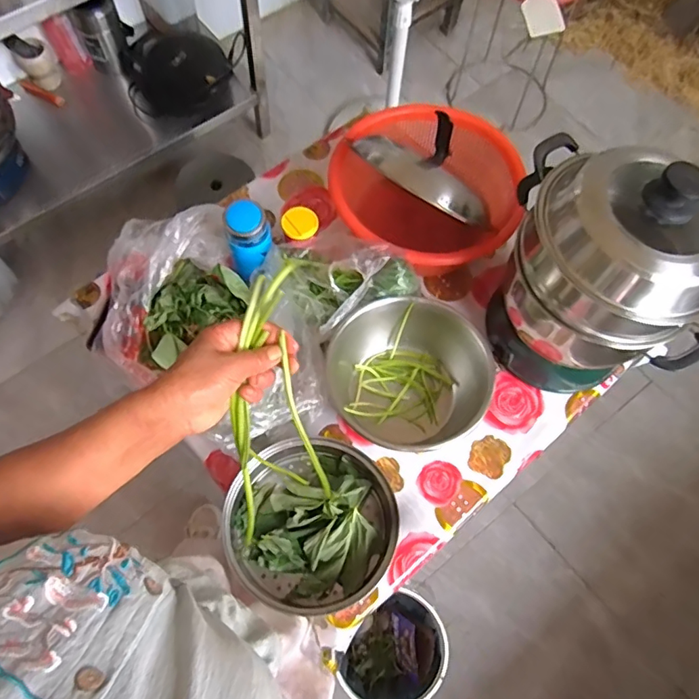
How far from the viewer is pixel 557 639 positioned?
4.253 ft

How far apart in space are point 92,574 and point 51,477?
10.5 centimetres

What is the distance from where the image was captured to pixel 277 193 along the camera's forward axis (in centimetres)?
118.2

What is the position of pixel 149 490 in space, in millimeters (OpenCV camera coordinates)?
(-579, 416, 1436)

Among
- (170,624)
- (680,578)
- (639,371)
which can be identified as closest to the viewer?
(170,624)

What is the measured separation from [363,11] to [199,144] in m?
1.104

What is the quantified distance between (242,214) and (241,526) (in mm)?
550

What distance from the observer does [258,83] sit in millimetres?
1918

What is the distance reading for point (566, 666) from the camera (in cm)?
126.6

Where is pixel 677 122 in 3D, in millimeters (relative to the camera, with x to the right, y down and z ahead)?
(1253, -845, 2121)

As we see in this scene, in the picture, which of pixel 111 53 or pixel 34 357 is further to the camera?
pixel 111 53

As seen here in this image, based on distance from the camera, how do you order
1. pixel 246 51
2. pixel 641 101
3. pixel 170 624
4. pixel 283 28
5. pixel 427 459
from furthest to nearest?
pixel 283 28 → pixel 641 101 → pixel 246 51 → pixel 427 459 → pixel 170 624

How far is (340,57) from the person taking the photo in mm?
2291

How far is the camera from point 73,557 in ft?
0.990

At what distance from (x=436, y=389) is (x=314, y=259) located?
33.6 cm

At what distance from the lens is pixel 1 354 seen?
1.668 m

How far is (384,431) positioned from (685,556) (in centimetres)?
100.9

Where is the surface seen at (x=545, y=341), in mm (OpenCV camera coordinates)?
(336, -7, 897)

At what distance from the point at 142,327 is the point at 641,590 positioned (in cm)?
140.0

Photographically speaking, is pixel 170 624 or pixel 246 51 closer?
pixel 170 624

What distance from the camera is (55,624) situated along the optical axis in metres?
0.256

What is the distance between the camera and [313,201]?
117.5cm

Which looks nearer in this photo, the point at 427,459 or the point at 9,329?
the point at 427,459
